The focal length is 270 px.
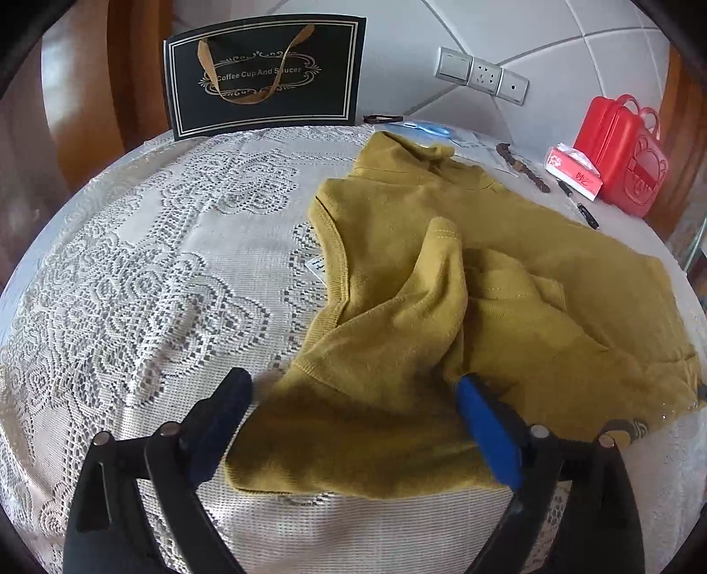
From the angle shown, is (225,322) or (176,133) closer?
(225,322)

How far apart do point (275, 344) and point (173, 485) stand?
88mm

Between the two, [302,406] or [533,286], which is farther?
[533,286]

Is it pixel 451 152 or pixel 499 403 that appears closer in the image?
pixel 499 403

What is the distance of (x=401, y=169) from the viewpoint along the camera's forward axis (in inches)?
8.47

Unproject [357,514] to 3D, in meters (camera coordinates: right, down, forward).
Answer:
(0.002, 0.085, 0.083)

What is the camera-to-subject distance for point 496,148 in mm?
368

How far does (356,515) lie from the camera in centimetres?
8.2

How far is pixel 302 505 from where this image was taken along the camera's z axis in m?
0.083

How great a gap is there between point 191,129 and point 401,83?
1.521ft

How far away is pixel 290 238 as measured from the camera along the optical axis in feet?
0.574

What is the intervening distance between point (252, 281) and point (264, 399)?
71mm

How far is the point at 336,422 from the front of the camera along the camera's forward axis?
101 millimetres

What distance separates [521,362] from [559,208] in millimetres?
292

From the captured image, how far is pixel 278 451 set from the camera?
91mm

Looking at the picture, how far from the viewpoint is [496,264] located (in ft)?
0.494

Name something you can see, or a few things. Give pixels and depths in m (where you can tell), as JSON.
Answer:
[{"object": "lace tablecloth", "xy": [133, 265]}, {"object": "mustard shirt", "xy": [442, 309], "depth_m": 0.122}]

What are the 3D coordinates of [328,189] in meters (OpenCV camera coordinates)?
(-0.018, -0.080, 0.187)
